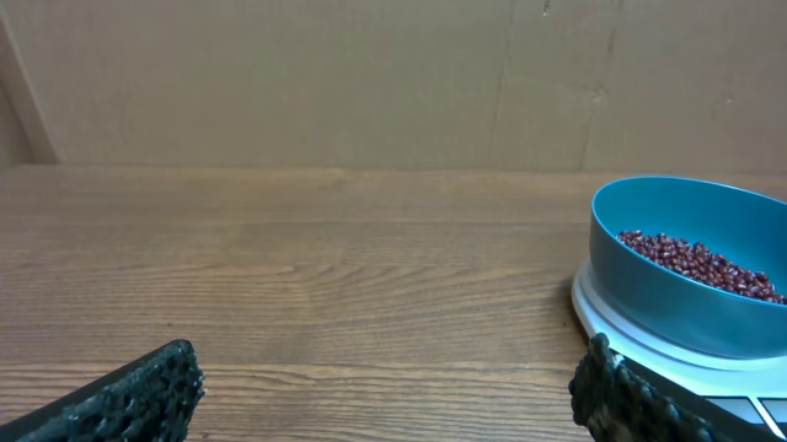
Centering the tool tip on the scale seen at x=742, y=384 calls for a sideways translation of 22.6 cm to the right.
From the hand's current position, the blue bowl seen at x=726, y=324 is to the right.
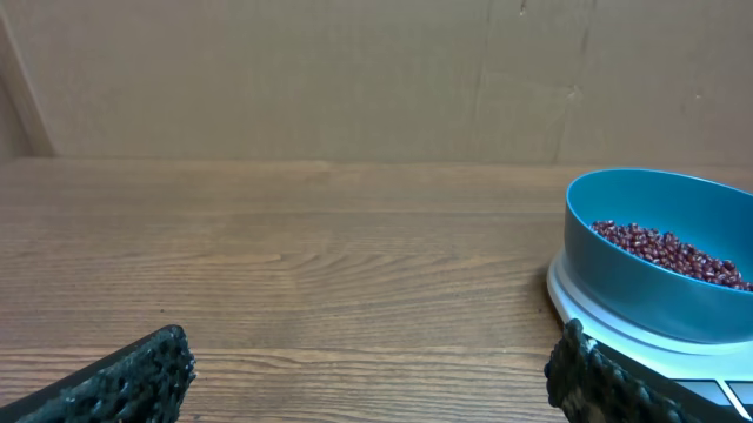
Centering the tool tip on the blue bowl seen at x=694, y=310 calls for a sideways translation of 19.4 cm to the right.
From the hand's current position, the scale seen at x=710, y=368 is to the right.
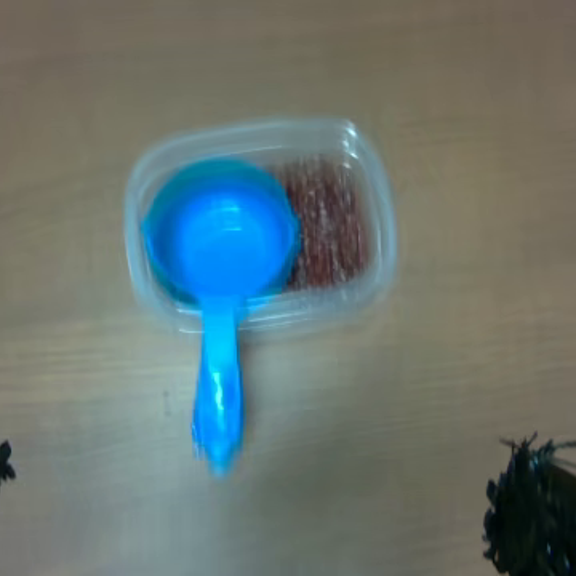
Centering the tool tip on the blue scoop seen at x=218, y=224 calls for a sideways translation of 2.4 cm to the left.
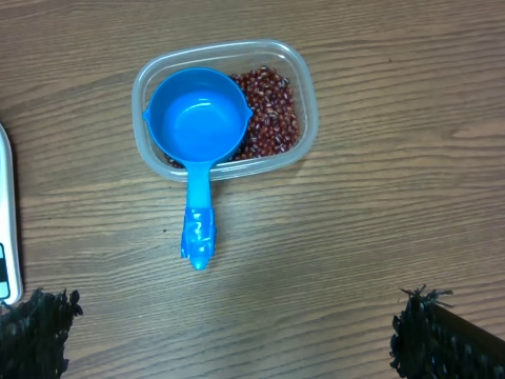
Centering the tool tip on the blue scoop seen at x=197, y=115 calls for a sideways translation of 4.2 cm to the left.
